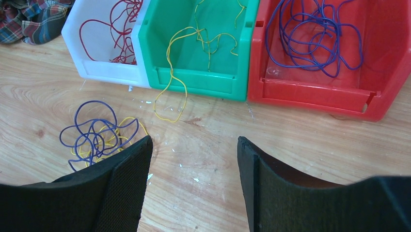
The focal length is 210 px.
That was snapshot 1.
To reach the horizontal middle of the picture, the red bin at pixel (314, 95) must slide left.
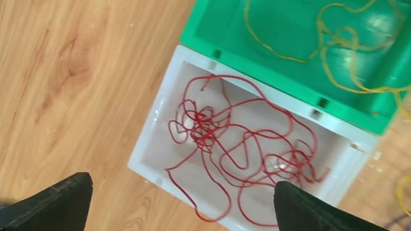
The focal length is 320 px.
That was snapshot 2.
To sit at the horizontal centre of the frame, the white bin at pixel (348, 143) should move left.
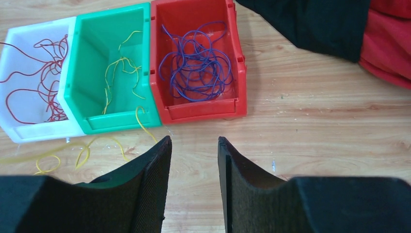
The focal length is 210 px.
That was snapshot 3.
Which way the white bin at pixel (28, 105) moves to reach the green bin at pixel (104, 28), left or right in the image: right.
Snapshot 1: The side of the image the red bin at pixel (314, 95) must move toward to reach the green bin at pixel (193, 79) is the left.
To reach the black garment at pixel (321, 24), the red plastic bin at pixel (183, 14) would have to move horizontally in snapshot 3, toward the right.
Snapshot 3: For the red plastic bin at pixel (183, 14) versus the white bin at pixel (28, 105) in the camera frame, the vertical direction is up.
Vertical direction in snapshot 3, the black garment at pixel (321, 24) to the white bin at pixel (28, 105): down.
